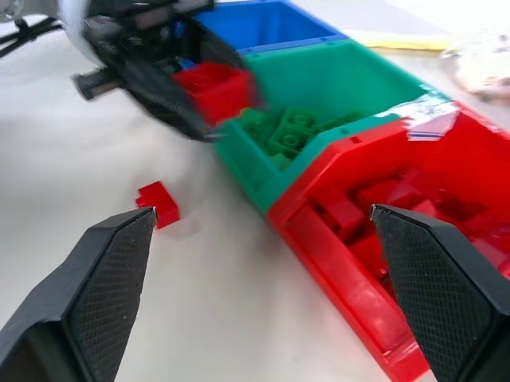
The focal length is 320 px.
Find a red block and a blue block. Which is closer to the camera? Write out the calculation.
Red block: at (154, 196), depth ≈ 23.0 cm
Blue block: at (256, 25), depth ≈ 36.8 cm
Depths: 23.0 < 36.8
Closer to the camera: red block
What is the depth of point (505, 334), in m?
0.054
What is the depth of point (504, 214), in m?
0.225
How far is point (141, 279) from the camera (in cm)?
8.8
